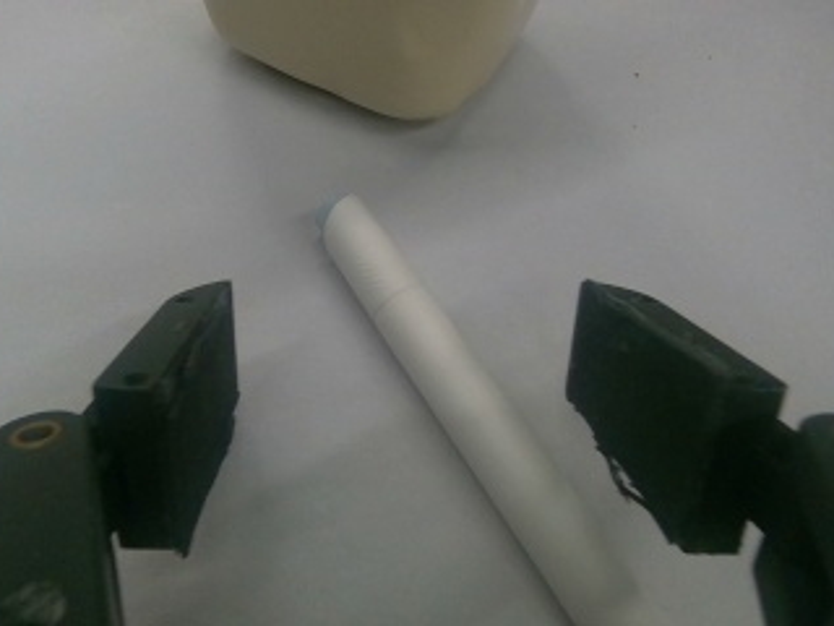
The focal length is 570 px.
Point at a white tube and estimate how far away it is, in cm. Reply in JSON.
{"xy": [535, 502], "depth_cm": 9.8}
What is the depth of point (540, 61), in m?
0.17
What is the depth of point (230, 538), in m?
0.10
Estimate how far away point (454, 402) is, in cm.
10.6
